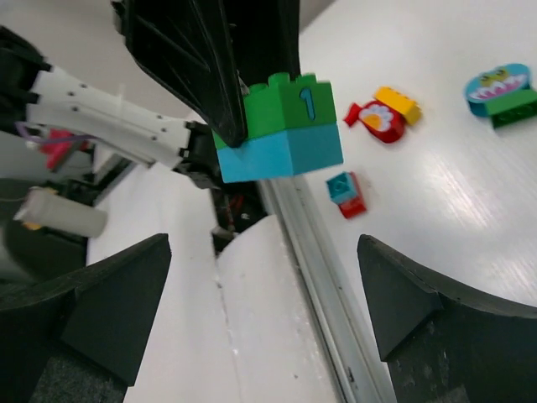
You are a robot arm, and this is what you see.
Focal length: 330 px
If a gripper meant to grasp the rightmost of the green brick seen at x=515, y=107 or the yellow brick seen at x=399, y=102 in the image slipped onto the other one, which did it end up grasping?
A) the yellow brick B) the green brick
A
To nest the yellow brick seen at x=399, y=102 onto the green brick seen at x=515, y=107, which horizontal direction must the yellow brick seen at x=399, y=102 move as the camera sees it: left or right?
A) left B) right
B
